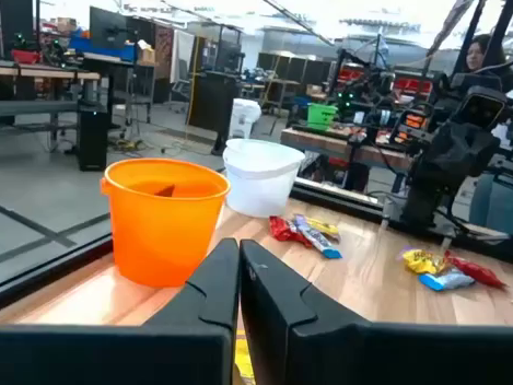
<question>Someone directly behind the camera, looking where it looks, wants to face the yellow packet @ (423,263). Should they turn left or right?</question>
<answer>right</answer>
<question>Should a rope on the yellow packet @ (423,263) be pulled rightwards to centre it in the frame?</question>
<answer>no</answer>
